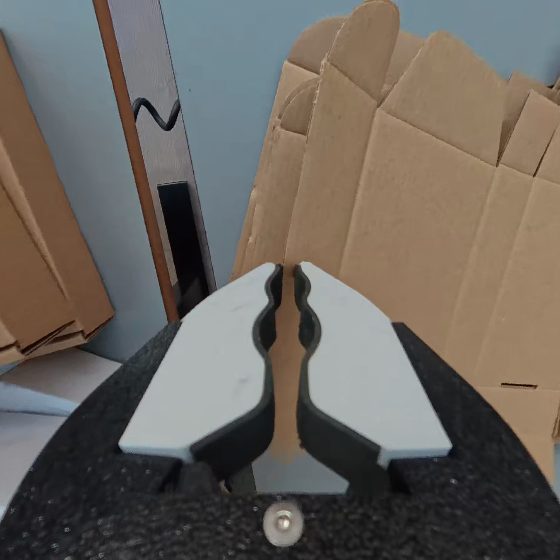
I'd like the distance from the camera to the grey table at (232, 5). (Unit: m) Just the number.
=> 0.206
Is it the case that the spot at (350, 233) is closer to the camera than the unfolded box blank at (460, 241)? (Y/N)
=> Y
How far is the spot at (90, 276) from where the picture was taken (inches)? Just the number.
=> 7.1
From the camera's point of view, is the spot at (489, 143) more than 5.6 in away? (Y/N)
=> Y
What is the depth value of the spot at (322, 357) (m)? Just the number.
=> 0.081
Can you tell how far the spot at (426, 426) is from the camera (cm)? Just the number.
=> 6.5
